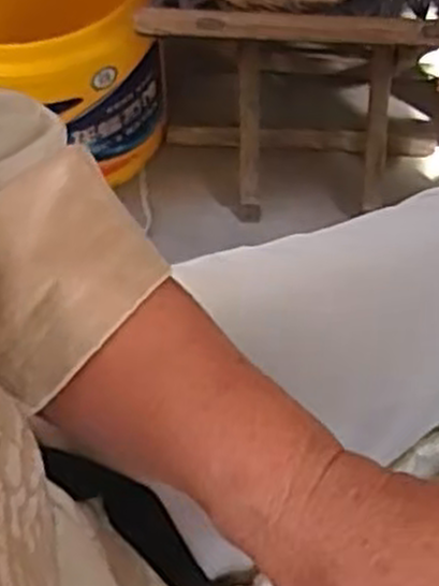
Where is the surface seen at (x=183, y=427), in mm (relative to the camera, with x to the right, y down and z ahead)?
(-10, 39, 275)

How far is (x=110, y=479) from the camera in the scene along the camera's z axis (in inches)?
16.28

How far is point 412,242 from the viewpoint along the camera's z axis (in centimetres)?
44.0

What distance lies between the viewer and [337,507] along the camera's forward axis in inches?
10.13

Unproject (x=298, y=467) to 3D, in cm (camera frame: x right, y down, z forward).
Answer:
(2.4, 4.9, 26.3)

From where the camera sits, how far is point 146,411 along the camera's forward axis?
0.281m

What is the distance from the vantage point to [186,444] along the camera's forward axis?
0.273 meters

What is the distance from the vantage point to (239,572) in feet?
1.541

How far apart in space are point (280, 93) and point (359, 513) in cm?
82.2

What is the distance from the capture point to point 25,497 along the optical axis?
8.60 inches

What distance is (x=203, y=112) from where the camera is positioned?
1064 mm

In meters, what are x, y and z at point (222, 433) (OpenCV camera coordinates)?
(0.002, 0.040, 0.271)

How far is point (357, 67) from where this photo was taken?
1054 millimetres

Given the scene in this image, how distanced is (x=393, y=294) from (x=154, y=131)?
1.953 feet
